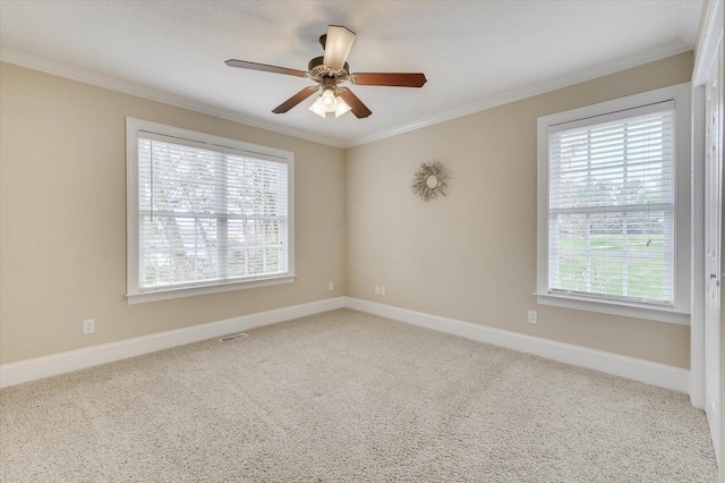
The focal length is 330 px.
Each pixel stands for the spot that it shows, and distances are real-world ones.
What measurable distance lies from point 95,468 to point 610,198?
393cm

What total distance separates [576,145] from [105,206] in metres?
4.33

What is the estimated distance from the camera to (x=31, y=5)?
2016mm

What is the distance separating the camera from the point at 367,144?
484 centimetres

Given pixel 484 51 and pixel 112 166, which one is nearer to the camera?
pixel 484 51

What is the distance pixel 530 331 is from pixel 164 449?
3129 mm

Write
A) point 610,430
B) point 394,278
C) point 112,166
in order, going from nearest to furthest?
point 610,430 < point 112,166 < point 394,278

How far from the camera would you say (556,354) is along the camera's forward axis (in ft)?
10.1

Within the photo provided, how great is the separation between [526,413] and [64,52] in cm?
431

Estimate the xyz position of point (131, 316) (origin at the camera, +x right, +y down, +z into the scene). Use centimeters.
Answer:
(-224, 73, 319)

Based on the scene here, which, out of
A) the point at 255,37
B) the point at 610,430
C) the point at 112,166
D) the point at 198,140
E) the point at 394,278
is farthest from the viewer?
the point at 394,278

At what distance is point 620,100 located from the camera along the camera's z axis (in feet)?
8.88

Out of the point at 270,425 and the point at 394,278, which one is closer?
the point at 270,425

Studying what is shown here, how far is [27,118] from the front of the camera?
266cm

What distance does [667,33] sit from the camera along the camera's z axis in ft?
7.61

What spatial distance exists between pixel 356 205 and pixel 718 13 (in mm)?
3945

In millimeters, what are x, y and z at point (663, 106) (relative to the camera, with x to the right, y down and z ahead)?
(2302, -1036, 2516)

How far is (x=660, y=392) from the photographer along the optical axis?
2.45 meters

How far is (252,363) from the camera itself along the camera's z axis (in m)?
3.02

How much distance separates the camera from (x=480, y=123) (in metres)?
3.60

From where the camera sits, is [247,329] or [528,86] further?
[247,329]

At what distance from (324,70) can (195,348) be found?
9.62ft

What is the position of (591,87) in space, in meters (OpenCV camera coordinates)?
(2.00, -1.34, 2.87)
